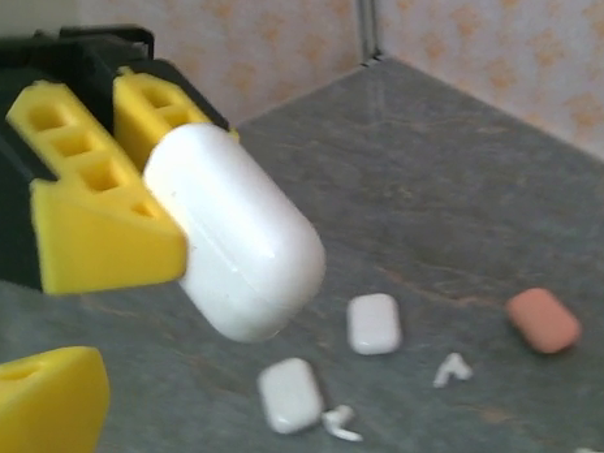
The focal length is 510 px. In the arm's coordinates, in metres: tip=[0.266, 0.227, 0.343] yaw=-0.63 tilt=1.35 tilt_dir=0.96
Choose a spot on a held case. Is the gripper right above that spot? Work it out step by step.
Held case: pixel (237, 234)
Spot straight below the gripper: below the picture
Error right in the picture ≈ -0.032 m
Error up in the picture ≈ 0.040 m
Picture right, in the arm's axes = (cos(yaw), sin(yaw)) = (cos(-0.63), sin(-0.63)) = (0.808, -0.589)
Picture up, in the arm's axes = (-sin(yaw), cos(yaw)) = (0.589, 0.808)
Move = error right · picture right + error up · picture up = -0.032 · (0.808, -0.589) + 0.040 · (0.589, 0.808) = (-0.002, 0.051) m
Target = tip + move = (0.266, 0.227) + (-0.002, 0.051) = (0.264, 0.278) m
Length of the move = √((-0.002)² + 0.051²) = 0.051 m
Lined up (within 0.02 m)? 0.051 ≥ 0.02, so no
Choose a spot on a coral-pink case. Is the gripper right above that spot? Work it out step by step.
Coral-pink case: pixel (542, 318)
Spot straight below the gripper: below the picture
Error right in the picture ≈ 0.135 m
Error up in the picture ≈ 0.222 m
Picture right, in the arm's axes = (cos(yaw), sin(yaw)) = (cos(-0.63), sin(-0.63)) = (0.808, -0.589)
Picture up, in the arm's axes = (-sin(yaw), cos(yaw)) = (0.589, 0.808)
Move = error right · picture right + error up · picture up = 0.135 · (0.808, -0.589) + 0.222 · (0.589, 0.808) = (0.240, 0.100) m
Target = tip + move = (0.266, 0.227) + (0.240, 0.100) = (0.506, 0.327) m
Length of the move = √(0.240² + 0.100²) = 0.260 m
Lined up (within 0.02 m)? 0.260 ≥ 0.02, so no
